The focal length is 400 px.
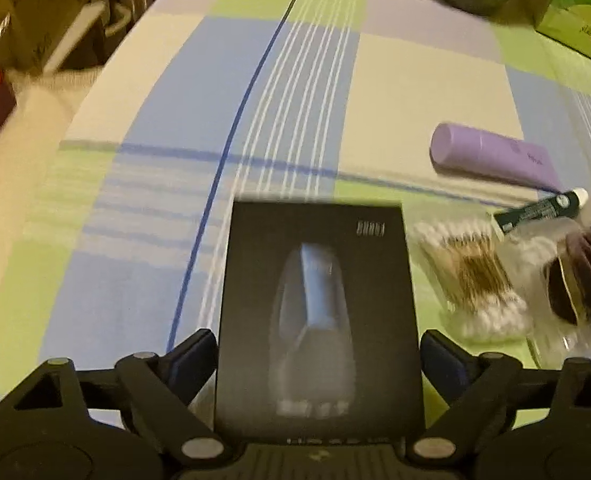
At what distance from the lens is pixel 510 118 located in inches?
11.06

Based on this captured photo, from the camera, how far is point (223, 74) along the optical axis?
282 mm

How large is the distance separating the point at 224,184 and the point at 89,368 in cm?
13.0

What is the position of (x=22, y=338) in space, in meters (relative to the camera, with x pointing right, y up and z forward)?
(-0.152, -0.054, 0.176)

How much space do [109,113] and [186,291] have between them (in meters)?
0.156

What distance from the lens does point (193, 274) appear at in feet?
0.671

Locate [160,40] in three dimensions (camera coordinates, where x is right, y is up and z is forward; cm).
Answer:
(-12.1, 17.5, 30.3)

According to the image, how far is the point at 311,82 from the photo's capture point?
0.282m

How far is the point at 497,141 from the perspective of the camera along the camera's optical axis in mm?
231

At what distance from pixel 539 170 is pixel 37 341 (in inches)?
13.12

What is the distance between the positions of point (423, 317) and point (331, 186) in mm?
95

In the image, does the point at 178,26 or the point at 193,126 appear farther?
the point at 178,26

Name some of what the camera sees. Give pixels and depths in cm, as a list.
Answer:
- purple tube [492,157]: 22.9 cm
- black product box [318,304]: 14.0 cm
- green tube [539,215]: 22.6 cm

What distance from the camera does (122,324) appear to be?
187 millimetres

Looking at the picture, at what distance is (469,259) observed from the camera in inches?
7.62

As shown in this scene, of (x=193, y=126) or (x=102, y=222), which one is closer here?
(x=102, y=222)

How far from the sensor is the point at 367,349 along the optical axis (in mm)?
131

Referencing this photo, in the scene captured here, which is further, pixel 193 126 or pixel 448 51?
pixel 448 51
